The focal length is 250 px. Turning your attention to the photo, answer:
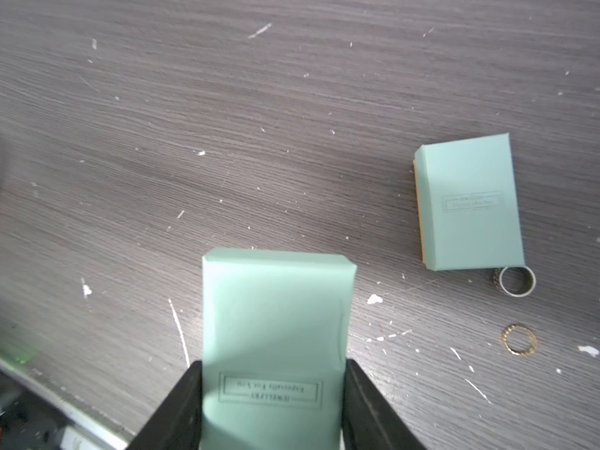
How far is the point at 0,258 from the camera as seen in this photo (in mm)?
267

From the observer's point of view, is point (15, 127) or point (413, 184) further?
point (15, 127)

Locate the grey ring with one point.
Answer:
(515, 281)

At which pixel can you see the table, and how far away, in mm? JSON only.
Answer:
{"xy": [203, 117], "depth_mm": 236}

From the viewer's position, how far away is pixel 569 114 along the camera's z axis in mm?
192

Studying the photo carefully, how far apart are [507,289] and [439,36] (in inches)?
7.27

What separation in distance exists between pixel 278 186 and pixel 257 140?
4.5 centimetres

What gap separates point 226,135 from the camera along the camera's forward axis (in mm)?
231

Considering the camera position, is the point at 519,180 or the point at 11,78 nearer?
the point at 519,180

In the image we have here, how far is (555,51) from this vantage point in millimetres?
196

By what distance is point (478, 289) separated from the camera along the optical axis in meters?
0.194

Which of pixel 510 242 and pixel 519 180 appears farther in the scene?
pixel 519 180

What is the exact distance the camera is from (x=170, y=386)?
0.225 m

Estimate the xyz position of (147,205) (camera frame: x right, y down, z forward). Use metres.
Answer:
(-0.153, -0.018, 0.240)

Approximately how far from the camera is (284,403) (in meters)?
0.080

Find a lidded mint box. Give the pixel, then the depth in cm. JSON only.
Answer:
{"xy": [470, 202], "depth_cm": 17.2}

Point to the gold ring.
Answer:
[519, 340]

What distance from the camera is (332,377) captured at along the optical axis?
0.080 meters

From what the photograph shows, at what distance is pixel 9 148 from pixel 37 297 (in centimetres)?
17.3

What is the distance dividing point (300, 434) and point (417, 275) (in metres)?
0.151

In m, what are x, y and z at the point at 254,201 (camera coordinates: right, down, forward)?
(-0.042, -0.020, 0.223)
